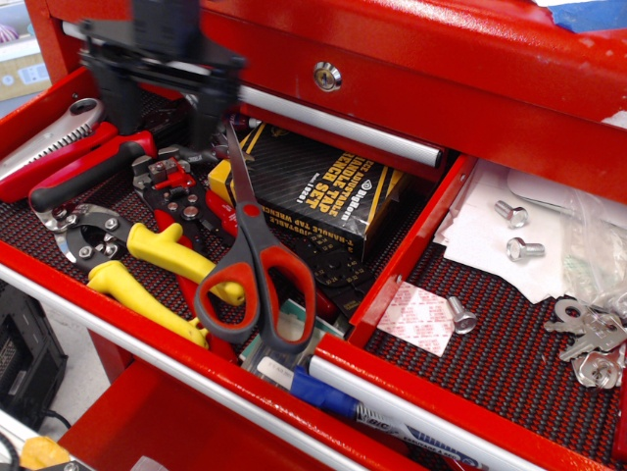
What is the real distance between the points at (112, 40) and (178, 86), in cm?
4.4
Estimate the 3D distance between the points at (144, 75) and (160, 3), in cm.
5.5
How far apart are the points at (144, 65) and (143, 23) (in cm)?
3.7
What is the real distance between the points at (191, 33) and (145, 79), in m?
0.041
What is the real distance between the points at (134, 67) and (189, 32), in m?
0.041
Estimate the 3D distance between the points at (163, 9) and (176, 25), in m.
0.010
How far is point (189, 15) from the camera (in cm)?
33.6
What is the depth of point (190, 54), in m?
0.341
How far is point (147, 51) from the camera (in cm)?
33.8
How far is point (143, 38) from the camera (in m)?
0.333
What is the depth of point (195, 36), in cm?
35.4
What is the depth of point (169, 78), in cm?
35.7
